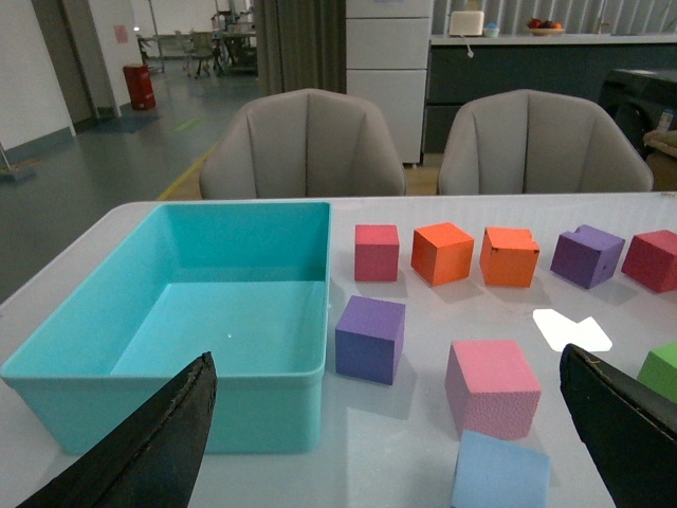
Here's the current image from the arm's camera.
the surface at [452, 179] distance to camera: 0.963 m
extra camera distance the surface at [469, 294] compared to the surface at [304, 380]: 0.261 m
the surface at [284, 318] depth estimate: 0.516 m
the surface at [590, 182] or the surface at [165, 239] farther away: the surface at [590, 182]
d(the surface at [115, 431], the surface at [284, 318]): 0.445 m
